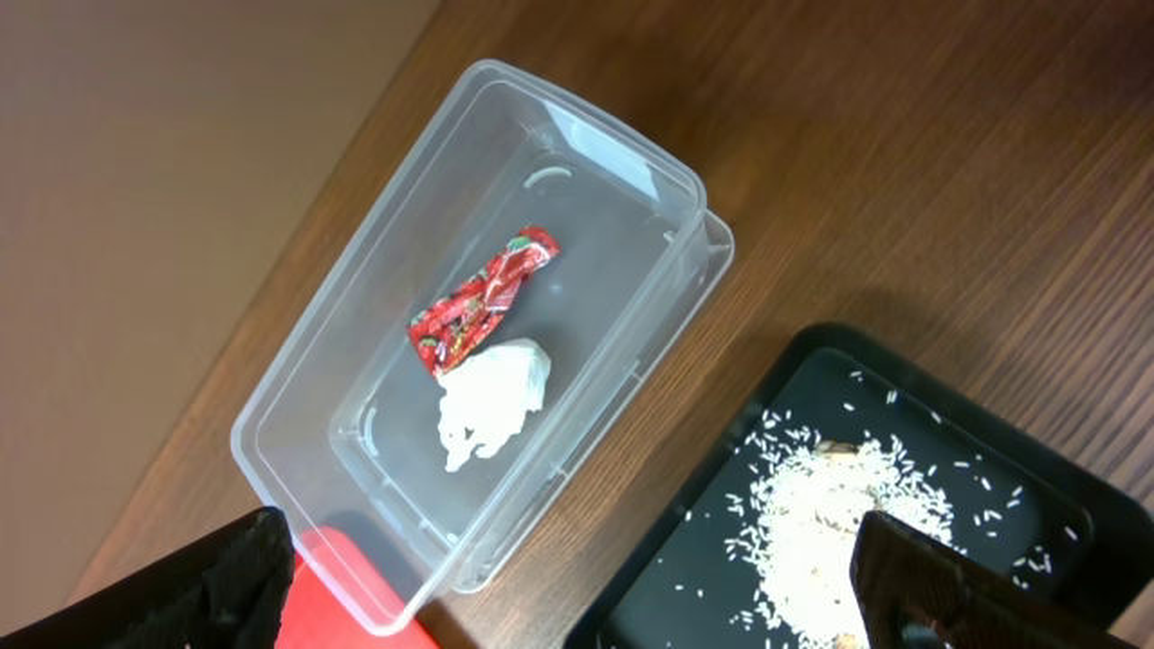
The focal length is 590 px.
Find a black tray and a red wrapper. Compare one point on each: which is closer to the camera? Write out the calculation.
Black tray: pixel (713, 568), depth ≈ 36.4 cm
Red wrapper: pixel (478, 300), depth ≈ 43.5 cm
Compare the depths: 36.4 < 43.5
Answer: black tray
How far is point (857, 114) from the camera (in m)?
0.378
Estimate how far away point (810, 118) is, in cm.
38.9
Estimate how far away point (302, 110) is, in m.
0.481
